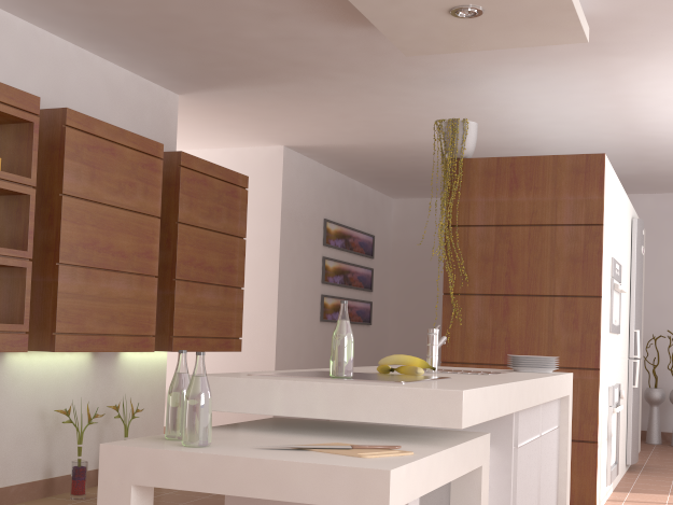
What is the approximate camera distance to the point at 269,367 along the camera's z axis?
7.85 metres

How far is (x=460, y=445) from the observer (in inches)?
102

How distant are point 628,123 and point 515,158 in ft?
5.41

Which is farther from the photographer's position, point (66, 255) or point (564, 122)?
point (564, 122)

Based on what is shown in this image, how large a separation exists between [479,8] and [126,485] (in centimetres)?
273

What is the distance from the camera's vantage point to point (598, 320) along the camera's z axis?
208 inches

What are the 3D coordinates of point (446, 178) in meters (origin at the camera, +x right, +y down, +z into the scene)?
(0.65, -0.44, 5.67)

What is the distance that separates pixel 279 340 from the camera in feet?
25.9

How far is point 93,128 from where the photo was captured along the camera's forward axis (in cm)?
490

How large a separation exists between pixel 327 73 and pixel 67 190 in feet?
6.02

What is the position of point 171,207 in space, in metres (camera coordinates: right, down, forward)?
(-0.99, -0.27, 5.71)

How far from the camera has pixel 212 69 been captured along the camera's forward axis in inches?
227

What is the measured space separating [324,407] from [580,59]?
3402mm

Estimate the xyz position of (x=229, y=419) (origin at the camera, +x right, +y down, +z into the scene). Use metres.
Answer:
(-0.89, 1.40, 7.93)

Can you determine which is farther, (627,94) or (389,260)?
(389,260)

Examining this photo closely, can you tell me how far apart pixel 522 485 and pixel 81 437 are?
104 inches

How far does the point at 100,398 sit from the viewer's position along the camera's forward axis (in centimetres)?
557

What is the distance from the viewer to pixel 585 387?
527 cm

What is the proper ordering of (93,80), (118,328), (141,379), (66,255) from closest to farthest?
(66,255) < (118,328) < (93,80) < (141,379)

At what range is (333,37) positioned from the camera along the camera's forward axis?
5079mm

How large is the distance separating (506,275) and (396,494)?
3.55 m

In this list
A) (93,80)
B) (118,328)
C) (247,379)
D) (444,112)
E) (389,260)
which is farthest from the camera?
(389,260)
